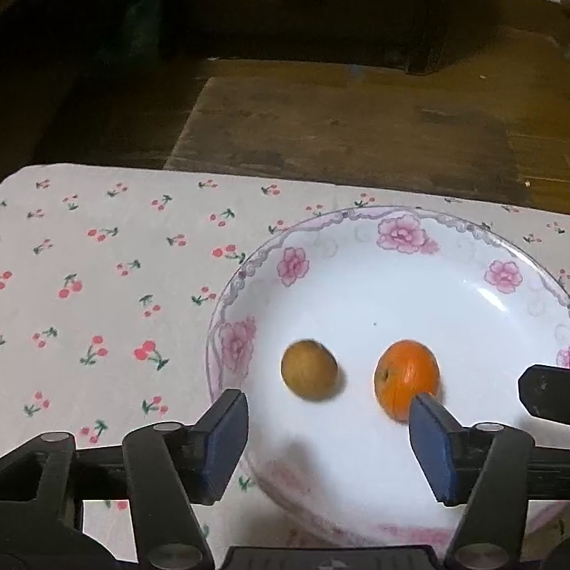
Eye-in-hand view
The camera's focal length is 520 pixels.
Query: If the flowered plate at pixel (402, 261) gets towed away from the middle of the image, which side goes last, left or right?
a: left b: right
Result: a: left
Query: In an upside-down mirrored copy of this picture, flipped only top to bottom, which half holds the part of the flowered plate at pixel (402, 261): left or right?
a: left b: right
Result: b: right
